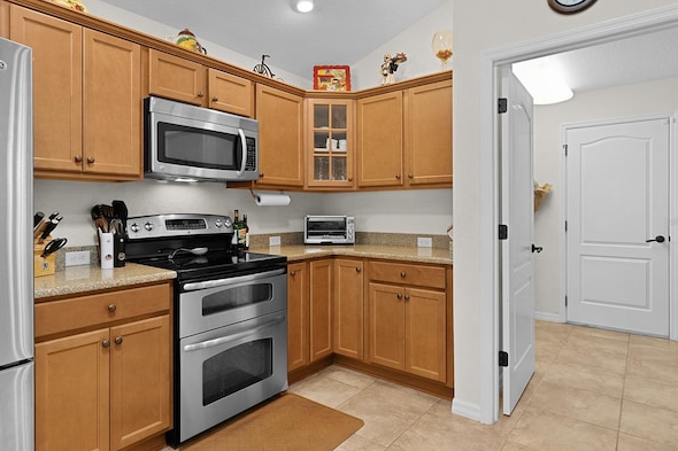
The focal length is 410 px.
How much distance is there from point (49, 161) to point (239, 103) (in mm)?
1257

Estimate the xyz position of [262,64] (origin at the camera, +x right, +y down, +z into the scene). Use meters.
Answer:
(-0.62, -1.31, 3.31)

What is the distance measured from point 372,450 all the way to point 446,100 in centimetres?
233

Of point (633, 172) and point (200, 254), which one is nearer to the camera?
point (200, 254)

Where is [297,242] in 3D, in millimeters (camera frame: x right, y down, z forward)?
(-389, 159, 3772)

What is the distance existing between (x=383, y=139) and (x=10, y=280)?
2.58m

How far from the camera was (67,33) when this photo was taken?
2.01 metres

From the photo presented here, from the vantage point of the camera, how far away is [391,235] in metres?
3.61

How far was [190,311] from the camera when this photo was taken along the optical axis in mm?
2125

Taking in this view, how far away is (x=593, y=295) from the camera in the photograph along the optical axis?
14.0 feet

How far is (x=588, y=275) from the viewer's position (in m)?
4.31

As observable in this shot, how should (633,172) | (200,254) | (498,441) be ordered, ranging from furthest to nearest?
(633,172), (200,254), (498,441)

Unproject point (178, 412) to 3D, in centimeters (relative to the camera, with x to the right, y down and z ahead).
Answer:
(-83, 96, 211)

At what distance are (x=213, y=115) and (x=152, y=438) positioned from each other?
1891 millimetres

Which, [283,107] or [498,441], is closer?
[498,441]

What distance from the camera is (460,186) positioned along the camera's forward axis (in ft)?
8.01

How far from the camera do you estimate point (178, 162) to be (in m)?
2.45

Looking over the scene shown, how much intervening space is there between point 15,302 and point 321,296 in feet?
6.27

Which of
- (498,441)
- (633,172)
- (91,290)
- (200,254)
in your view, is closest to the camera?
(91,290)

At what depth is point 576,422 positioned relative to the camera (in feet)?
7.81

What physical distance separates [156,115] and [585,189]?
413 cm

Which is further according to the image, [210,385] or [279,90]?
[279,90]

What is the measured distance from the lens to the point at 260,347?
255cm
